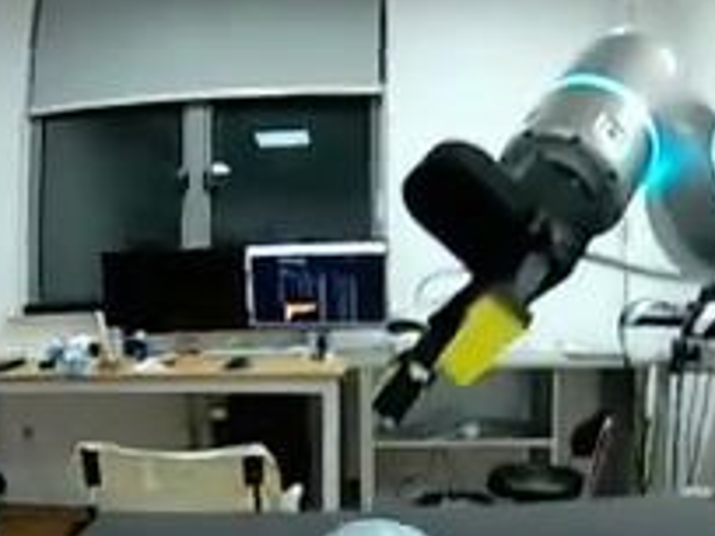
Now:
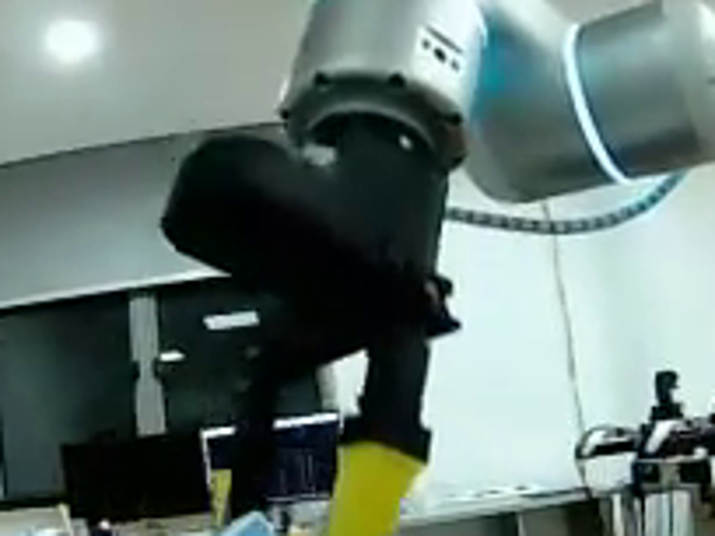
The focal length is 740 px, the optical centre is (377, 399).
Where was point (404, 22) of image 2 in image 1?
moved
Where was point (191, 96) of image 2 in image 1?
out of view
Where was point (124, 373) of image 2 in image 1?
[173, 183]
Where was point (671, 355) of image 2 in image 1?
out of view
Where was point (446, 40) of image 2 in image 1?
moved
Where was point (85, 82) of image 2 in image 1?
out of view
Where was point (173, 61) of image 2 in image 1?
out of view
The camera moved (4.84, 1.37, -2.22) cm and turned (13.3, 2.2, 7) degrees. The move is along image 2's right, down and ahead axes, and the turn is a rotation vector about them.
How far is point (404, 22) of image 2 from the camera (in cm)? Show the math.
Match in image 1: it moved, so can't triangulate
Estimated depth: about 31.2 cm
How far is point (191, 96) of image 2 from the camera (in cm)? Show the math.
Match in image 1: out of view, so can't triangulate
Estimated depth: about 279.7 cm
